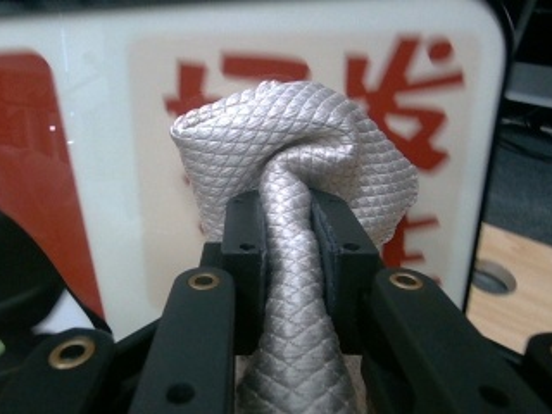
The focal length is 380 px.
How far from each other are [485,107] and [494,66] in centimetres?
1.4

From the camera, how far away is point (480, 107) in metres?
0.136

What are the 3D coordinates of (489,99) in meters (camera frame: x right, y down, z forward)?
(0.073, -0.037, 0.134)

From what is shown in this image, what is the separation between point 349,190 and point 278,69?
0.157 ft

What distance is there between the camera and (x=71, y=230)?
0.128 metres

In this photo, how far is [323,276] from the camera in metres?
0.087

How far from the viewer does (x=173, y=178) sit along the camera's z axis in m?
0.129

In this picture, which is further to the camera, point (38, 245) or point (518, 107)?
point (518, 107)

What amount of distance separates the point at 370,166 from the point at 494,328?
1.077ft

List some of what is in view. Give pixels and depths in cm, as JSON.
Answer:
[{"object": "bunched grey woven cloth", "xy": [295, 145], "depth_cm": 9.7}]

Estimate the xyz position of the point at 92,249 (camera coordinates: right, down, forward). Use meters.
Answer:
(-0.067, 0.016, 0.132)

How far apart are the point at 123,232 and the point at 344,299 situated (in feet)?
0.288

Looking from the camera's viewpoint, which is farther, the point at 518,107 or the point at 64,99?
the point at 518,107

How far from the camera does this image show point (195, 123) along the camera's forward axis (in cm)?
9.2

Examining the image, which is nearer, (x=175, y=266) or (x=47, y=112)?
(x=47, y=112)

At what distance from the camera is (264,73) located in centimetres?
12.4

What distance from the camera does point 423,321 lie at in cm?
6.2

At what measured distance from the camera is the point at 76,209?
126 millimetres
